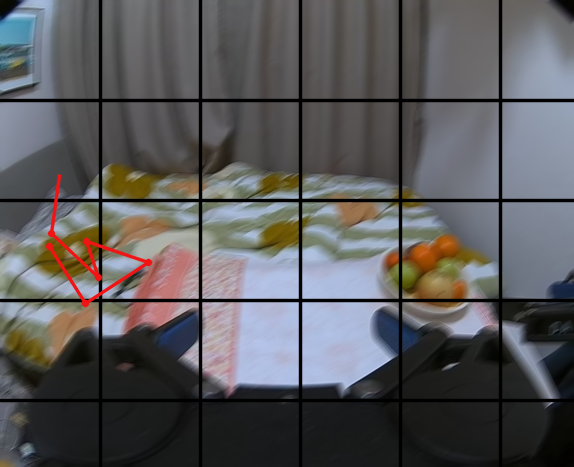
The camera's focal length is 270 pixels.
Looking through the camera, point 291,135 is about 1436 millimeters away.
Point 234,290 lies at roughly 467 millimeters from the camera.
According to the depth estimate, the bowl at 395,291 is 424 millimeters from the camera.
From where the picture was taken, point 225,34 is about 1041 millimeters away.
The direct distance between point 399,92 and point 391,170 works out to 508 millimeters.
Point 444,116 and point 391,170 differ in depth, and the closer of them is point 444,116.
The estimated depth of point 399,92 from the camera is 1263 millimeters.
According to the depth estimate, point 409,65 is 1132 millimeters from the camera.
